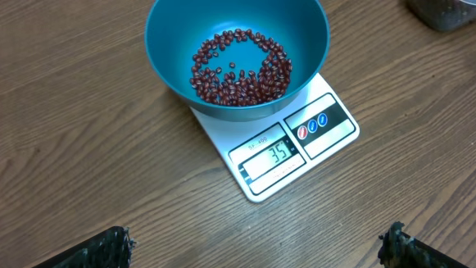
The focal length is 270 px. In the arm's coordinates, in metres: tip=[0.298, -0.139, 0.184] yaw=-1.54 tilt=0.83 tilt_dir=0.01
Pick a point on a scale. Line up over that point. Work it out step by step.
Scale: at (274, 147)
Spot straight below the gripper: (253, 248)
Gap right in the picture ≈ 0.021 m
Gap up in the picture ≈ 0.104 m
Picture right, in the arm's axes = (cos(yaw), sin(yaw)) = (cos(-1.54), sin(-1.54)) = (0.031, -1.000)
Picture up, in the arm's axes = (-sin(yaw), cos(yaw)) = (1.000, 0.031)
Move = gap right × picture right + gap up × picture up = 0.021 × (0.031, -1.000) + 0.104 × (1.000, 0.031) = (0.105, -0.018) m
Target = tip + move = (0.298, -0.139) + (0.105, -0.018) = (0.403, -0.157) m
Length of the move = √(0.105² + (-0.018)²) = 0.107 m
Lined up before the move (within 0.02 m)? 0.107 ≥ 0.02, so no
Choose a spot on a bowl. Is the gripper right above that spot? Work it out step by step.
Bowl: at (185, 23)
Spot straight below the gripper: (253, 248)
Gap right in the picture ≈ -0.077 m
Gap up in the picture ≈ 0.224 m
Picture right, in the arm's axes = (cos(yaw), sin(yaw)) = (cos(-1.54), sin(-1.54)) = (0.031, -1.000)
Picture up, in the arm's axes = (-sin(yaw), cos(yaw)) = (1.000, 0.031)
Move = gap right × picture right + gap up × picture up = -0.077 × (0.031, -1.000) + 0.224 × (1.000, 0.031) = (0.222, 0.084) m
Target = tip + move = (0.298, -0.139) + (0.222, 0.084) = (0.520, -0.055) m
Length of the move = √(0.222² + 0.084²) = 0.237 m
Lined up (within 0.02 m)? 0.237 ≥ 0.02, so no
